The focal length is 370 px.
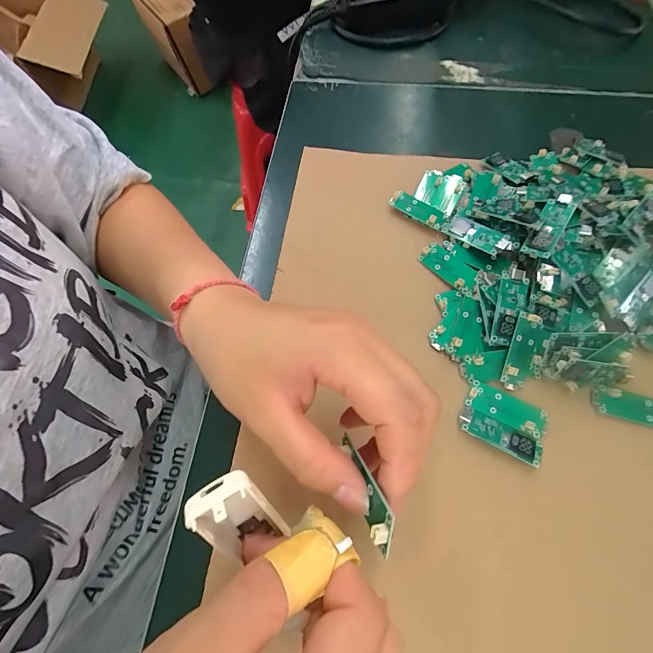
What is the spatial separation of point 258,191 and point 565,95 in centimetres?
78.2

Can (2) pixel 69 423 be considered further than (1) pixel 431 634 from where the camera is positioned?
No

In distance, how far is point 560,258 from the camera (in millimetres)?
256

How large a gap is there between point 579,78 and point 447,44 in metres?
0.142

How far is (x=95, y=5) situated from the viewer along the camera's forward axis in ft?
4.445

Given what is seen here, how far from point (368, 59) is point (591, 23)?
0.237 meters

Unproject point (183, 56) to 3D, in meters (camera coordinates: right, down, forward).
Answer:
(-0.496, -0.935, 1.271)

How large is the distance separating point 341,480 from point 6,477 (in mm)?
140

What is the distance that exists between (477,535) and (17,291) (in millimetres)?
282

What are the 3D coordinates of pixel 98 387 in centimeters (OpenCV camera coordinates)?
(-12.1, 3.2, 19.4)

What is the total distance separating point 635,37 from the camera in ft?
1.275

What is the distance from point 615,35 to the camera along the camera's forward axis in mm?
388

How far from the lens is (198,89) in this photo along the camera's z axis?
135.1 centimetres

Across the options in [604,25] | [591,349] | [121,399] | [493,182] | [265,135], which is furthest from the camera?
[265,135]

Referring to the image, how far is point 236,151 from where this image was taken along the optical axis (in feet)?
5.381

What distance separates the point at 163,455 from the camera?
282 mm

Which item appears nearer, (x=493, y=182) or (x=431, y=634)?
(x=431, y=634)

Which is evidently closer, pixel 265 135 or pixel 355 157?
pixel 355 157

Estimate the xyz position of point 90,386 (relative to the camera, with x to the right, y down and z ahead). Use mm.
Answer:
(-122, 31, 190)

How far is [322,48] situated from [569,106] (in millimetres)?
267

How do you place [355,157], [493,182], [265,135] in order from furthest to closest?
[265,135]
[355,157]
[493,182]

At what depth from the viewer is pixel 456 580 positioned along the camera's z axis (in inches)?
8.77

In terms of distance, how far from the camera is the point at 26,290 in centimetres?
16.7
